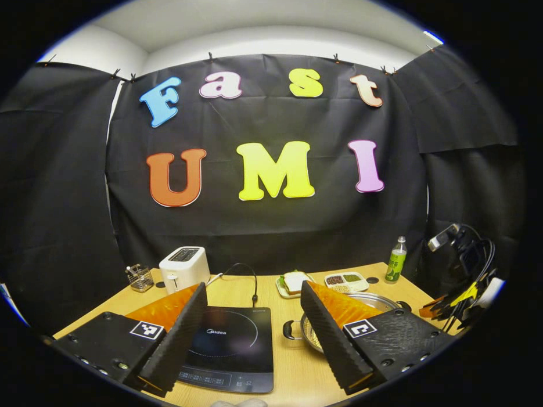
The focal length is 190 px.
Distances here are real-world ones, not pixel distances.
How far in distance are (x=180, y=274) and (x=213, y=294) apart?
0.159m

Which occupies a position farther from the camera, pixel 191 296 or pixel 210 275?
pixel 210 275

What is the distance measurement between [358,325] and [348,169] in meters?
0.818

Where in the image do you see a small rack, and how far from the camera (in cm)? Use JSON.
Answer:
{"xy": [139, 278], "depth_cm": 47.8}

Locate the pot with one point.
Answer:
(380, 301)

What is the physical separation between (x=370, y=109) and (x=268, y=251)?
978 millimetres

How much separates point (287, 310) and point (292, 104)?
3.084ft

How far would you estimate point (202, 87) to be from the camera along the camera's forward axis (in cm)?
71.0

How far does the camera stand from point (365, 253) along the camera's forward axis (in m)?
0.818

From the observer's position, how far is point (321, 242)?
2.626ft

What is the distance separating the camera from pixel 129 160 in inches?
26.86

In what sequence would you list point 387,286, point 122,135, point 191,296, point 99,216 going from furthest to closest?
point 122,135, point 99,216, point 387,286, point 191,296

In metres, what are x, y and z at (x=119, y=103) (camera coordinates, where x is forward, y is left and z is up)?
(0.621, 0.835, 0.654)

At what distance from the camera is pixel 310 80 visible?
29.81 inches

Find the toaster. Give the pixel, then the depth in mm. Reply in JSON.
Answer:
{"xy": [183, 266], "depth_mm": 486}

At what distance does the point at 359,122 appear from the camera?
2.558 ft

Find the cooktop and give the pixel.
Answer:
[233,348]

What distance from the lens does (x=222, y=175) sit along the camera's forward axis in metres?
0.750

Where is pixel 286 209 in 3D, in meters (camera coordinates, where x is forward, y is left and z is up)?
(0.780, -0.064, -0.031)

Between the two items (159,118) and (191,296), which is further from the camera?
(159,118)

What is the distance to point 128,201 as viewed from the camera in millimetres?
691
